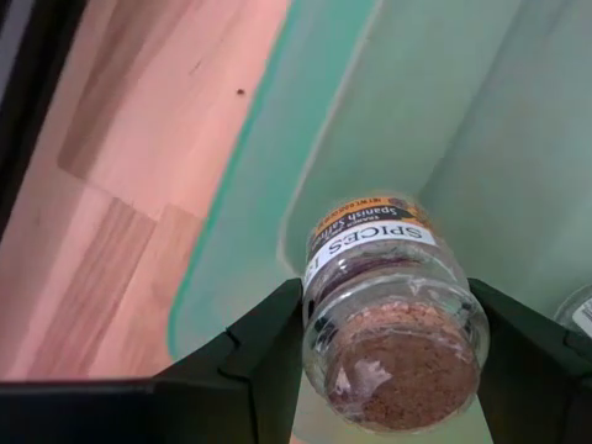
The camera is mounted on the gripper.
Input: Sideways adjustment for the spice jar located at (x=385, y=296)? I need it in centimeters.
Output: Left: 0.3 cm
